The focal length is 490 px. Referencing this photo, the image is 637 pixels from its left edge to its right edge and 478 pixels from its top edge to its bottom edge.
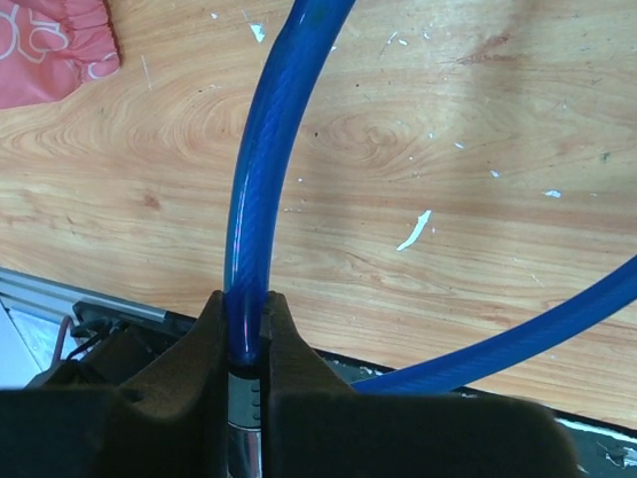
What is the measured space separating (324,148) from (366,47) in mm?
60

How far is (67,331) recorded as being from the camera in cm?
56.2

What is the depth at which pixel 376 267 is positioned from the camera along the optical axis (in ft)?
1.00

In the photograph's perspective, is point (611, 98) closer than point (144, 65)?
Yes

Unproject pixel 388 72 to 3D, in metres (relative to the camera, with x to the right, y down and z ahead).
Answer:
(0.033, -0.079, 0.238)

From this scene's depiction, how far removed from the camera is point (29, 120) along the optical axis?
399mm

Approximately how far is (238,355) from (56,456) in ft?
0.22

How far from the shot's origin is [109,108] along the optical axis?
0.34 m

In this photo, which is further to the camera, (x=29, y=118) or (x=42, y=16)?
(x=29, y=118)

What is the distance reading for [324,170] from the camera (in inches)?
11.18

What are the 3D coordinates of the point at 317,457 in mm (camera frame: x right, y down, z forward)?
(0, 14, 31)

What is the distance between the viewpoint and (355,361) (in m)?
0.36

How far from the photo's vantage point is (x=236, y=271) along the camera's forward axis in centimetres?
12.3

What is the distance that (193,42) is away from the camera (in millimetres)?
281

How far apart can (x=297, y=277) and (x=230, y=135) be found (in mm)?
106

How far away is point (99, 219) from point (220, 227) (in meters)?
0.14

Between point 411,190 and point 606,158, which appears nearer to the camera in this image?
point 606,158
